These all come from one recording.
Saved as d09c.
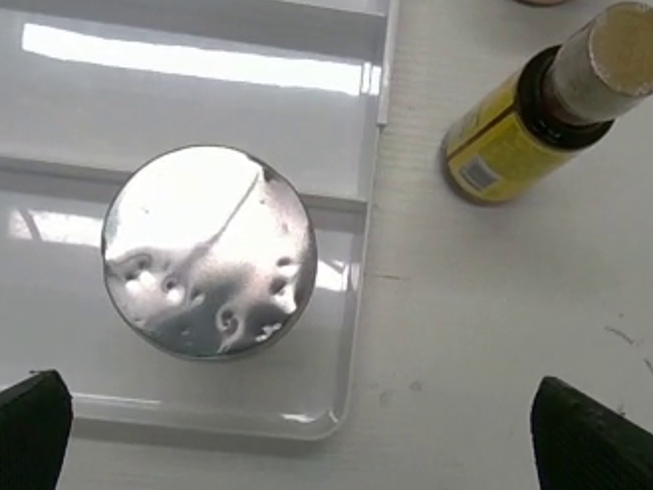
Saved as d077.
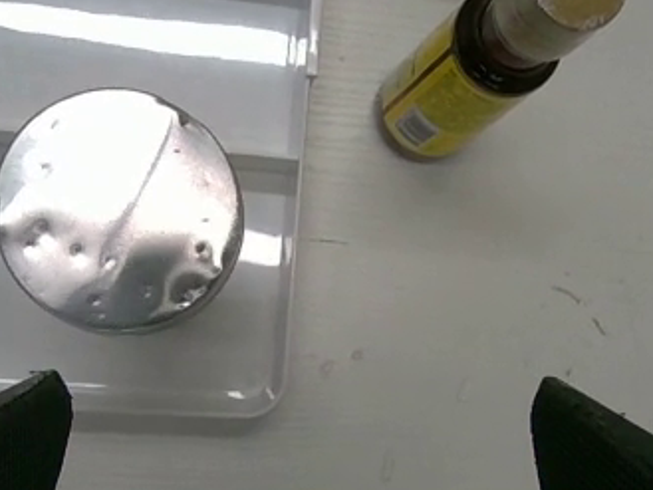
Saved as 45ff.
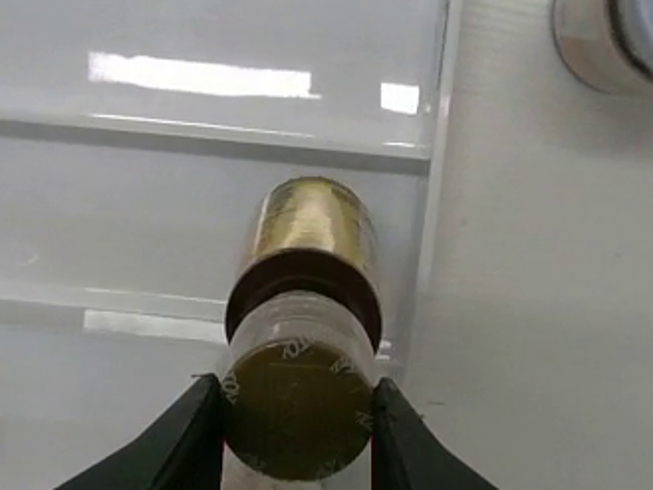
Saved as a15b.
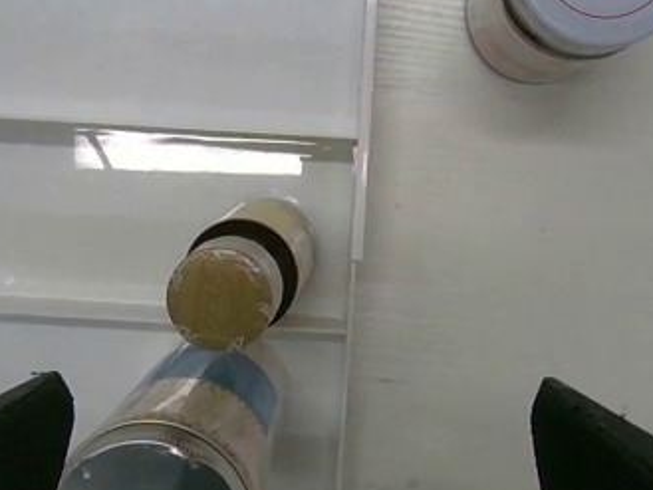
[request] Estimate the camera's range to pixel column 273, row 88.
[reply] 0.346 meters
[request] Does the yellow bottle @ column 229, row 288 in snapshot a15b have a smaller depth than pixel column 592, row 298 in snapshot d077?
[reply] yes
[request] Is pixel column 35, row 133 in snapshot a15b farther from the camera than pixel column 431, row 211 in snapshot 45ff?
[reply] yes
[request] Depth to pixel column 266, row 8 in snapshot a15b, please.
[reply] 0.343 meters
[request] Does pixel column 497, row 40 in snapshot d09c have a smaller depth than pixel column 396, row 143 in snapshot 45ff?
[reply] no
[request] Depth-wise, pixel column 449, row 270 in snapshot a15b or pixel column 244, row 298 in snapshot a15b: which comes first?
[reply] pixel column 244, row 298 in snapshot a15b
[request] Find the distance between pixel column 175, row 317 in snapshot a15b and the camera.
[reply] 0.203 meters
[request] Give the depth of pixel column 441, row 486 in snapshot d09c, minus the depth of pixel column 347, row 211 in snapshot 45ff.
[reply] 0.101 meters
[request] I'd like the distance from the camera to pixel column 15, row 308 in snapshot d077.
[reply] 0.318 meters
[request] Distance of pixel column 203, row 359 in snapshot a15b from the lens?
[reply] 0.291 meters
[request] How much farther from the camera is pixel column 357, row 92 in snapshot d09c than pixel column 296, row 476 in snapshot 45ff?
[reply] 0.230 meters
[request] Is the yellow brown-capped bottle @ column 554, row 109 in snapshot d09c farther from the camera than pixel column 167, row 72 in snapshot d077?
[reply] no
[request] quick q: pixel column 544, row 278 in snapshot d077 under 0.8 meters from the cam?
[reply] yes
